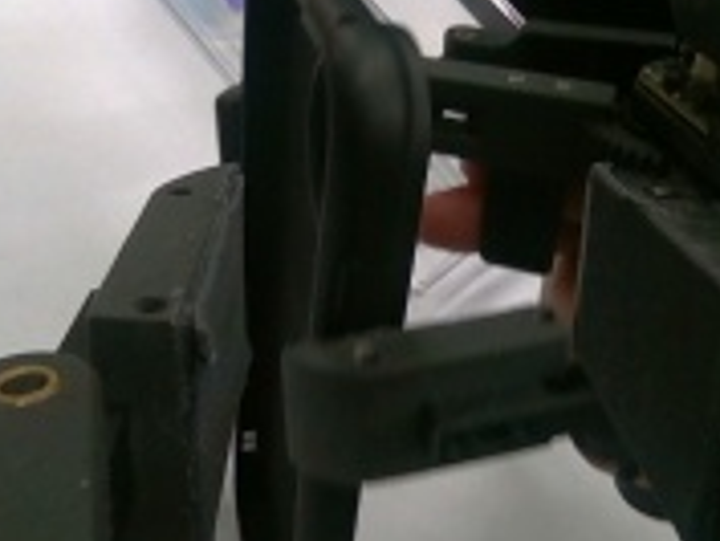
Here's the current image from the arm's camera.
[request] For the log: distance between the spot at pixel [120, 209] and the spot at pixel [441, 384] (metres)? No need to be exact.
[reply] Around 0.21 metres.
[request] am i right that the spot at pixel [120, 209] is further from camera than the spot at pixel [380, 416]
Answer yes or no.
[reply] Yes.
[request] Of the spot at pixel [34, 376] and the spot at pixel [26, 128], which sits deeper in the scene?
[reply] The spot at pixel [26, 128].
